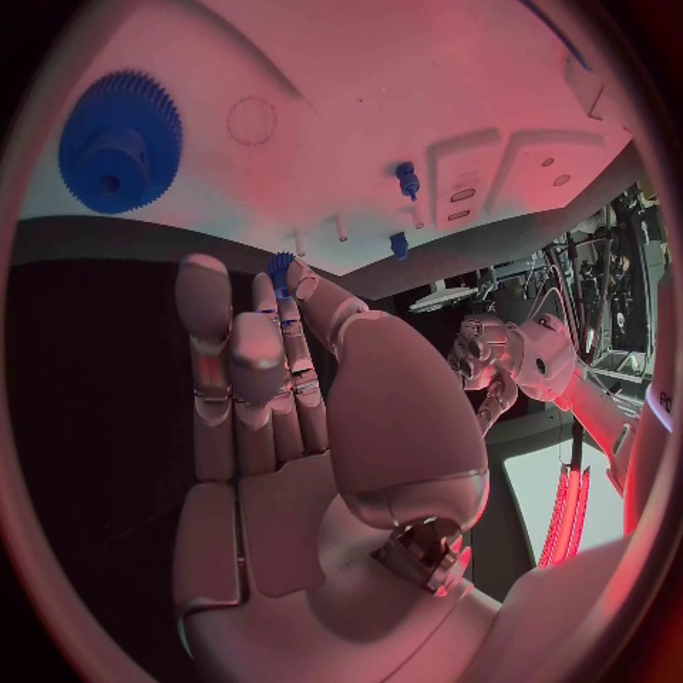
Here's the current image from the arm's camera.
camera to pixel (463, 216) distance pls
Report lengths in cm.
17.2
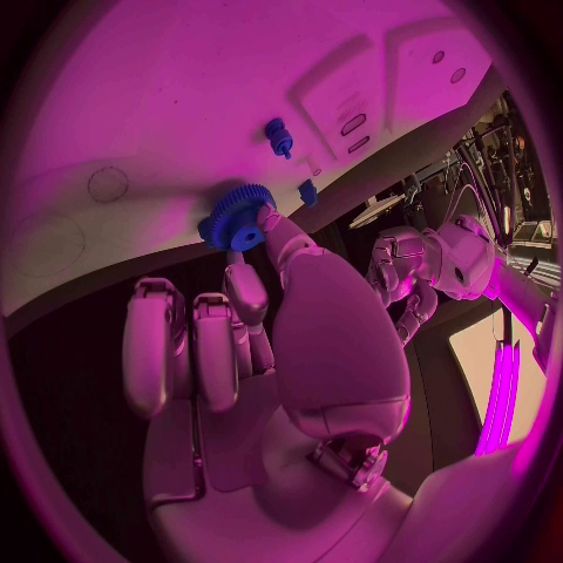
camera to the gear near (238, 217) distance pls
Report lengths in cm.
11.9
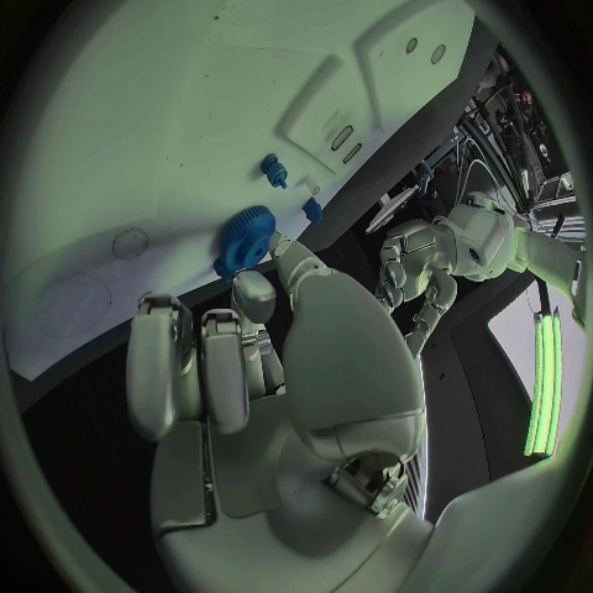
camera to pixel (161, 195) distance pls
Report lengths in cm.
6.7
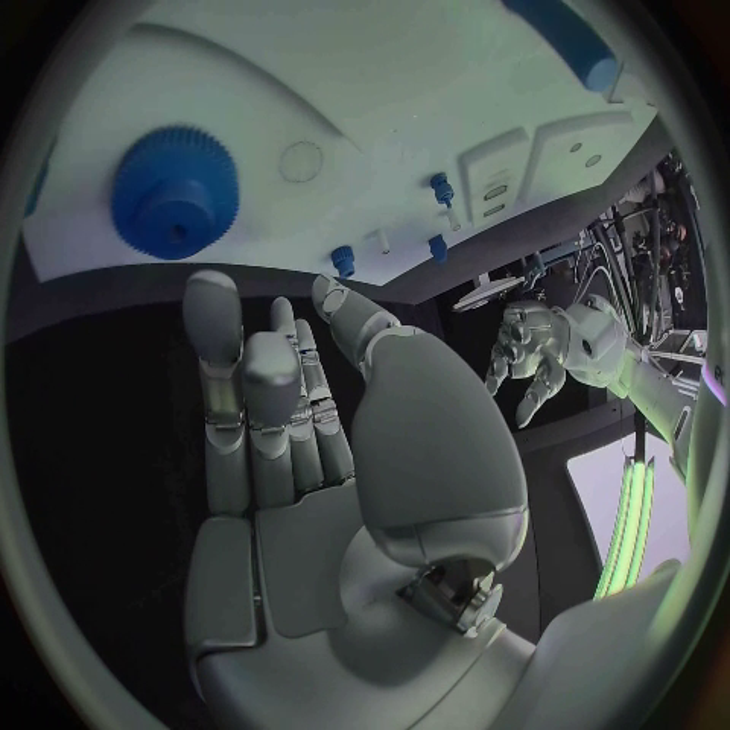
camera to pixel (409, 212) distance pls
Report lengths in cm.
16.1
